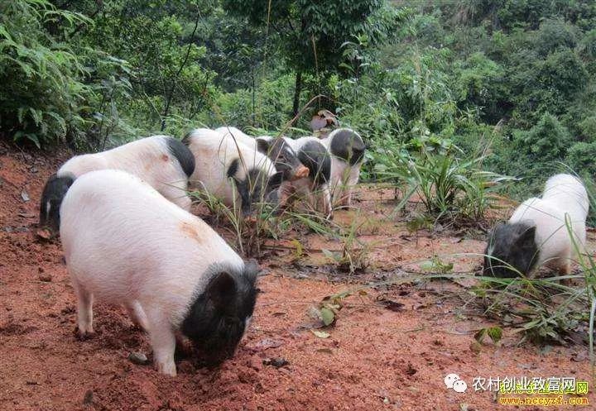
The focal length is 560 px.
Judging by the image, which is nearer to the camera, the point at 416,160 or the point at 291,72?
the point at 416,160

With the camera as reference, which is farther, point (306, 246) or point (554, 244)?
point (306, 246)

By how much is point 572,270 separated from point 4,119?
20.8 feet

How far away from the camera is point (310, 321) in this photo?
360cm

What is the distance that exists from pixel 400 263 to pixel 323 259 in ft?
2.23

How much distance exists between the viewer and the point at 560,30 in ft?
74.1

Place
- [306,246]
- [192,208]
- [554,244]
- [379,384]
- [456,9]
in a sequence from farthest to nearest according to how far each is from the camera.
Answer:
[456,9] > [192,208] > [306,246] > [554,244] > [379,384]

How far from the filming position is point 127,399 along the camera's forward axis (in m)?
2.50

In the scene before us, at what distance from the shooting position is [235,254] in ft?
9.80

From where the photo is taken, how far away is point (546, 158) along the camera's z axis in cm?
1584

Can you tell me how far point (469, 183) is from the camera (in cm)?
591

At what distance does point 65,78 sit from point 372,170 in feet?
14.3

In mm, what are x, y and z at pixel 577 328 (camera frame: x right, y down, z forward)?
(1686, 744, 3377)

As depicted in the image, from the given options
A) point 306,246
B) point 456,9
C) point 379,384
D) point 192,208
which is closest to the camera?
point 379,384

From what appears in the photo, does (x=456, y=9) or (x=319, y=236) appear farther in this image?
(x=456, y=9)

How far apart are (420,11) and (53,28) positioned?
2637cm

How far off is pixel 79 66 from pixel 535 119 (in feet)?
55.8

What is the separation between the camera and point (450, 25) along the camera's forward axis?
29.9 metres

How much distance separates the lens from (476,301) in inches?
154

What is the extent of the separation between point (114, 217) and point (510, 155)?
15674 mm

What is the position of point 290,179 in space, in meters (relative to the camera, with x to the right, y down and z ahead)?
(-0.09, -0.29, 6.38)

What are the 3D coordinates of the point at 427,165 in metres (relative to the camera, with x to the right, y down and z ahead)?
(1.52, -0.47, 6.59)

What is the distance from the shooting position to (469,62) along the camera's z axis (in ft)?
81.8
